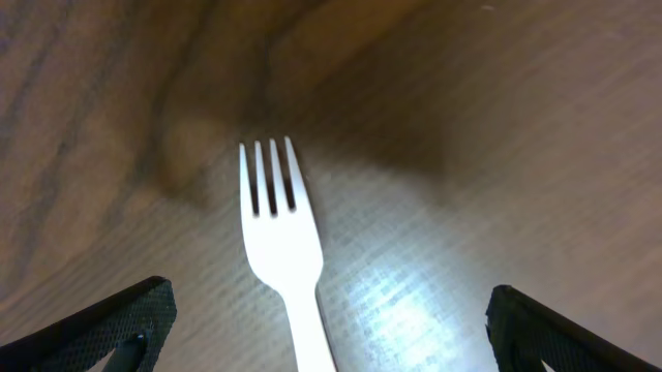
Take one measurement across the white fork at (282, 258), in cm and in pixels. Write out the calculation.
Physical span ≈ 2.6 cm
Edge pixels: (250, 266), (321, 250)
Apparent span = √((321 − 250)² + (266 − 250)²) = 73 px
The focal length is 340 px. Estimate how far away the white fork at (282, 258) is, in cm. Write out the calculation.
Distance = focal length × physical span ÷ apparent span = 340 × 2.6 ÷ 73 = 12.1 cm
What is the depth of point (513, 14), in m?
0.099
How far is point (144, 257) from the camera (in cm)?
12.3
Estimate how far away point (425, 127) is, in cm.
10.9
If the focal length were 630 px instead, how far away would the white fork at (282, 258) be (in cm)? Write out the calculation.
Distance = focal length × physical span ÷ apparent span = 630 × 2.6 ÷ 73 = 22.4 cm
